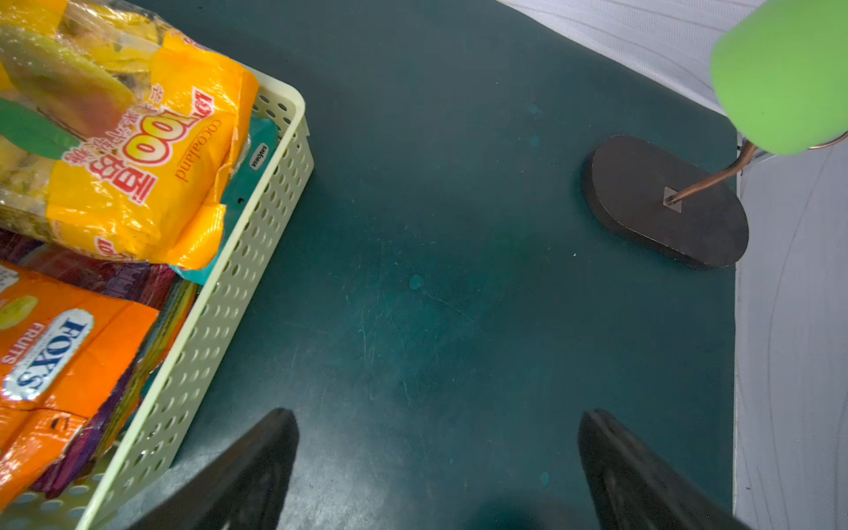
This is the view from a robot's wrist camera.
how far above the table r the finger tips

194 mm

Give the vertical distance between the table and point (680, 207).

19 mm

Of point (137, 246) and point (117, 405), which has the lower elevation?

point (117, 405)

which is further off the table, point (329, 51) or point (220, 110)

point (220, 110)

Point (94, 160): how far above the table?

117 mm

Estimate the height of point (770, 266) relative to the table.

0 mm

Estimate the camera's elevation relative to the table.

297 mm

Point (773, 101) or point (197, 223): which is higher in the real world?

point (773, 101)

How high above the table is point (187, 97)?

111 mm

